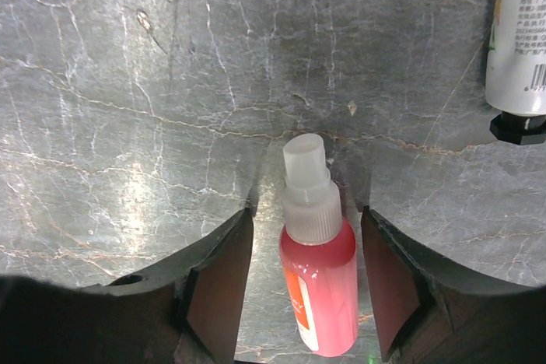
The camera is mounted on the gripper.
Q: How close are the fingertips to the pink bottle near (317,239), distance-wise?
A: Close to 0.021 metres.
